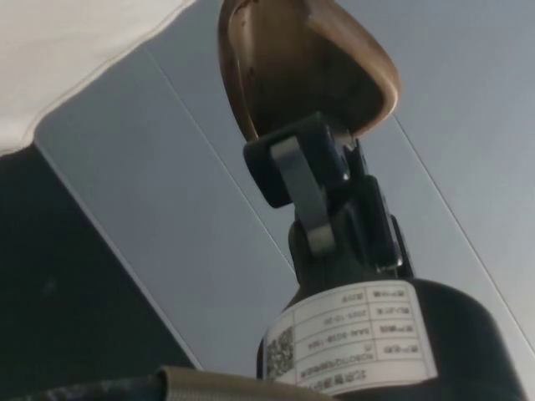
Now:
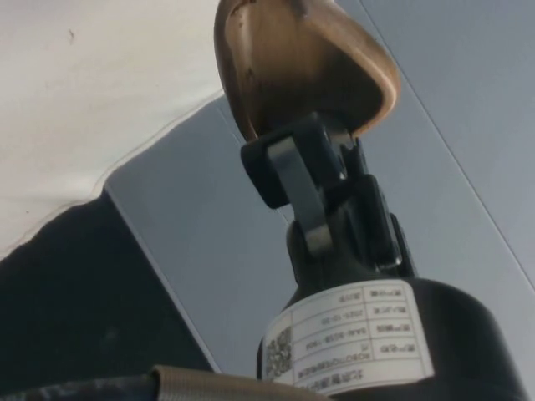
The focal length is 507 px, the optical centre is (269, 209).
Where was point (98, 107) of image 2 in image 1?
[27, 49]
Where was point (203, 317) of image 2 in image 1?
[145, 262]
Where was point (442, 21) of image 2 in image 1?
out of view
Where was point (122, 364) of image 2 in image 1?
[64, 314]
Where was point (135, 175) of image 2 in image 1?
[62, 121]
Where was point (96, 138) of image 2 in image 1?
[25, 82]
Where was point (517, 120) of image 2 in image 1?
[441, 58]
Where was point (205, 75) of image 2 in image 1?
[136, 13]
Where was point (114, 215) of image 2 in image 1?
[42, 165]
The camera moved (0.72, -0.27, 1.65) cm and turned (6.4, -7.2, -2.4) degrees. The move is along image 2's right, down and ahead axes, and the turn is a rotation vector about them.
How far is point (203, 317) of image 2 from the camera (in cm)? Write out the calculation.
Same point in image 1: (145, 262)
Lens distortion: small
Corrected for the turn = (145, 262) rotated by (-6.4, 7.2, 2.4) degrees = (206, 314)
Disparity in x = 206 - 203 = 3 px, too small to triangulate
Depth by eye ≈ 139.4 cm
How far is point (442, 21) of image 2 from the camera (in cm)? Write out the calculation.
Same point in image 1: out of view, so can't triangulate
Depth by eye ≈ 107.6 cm
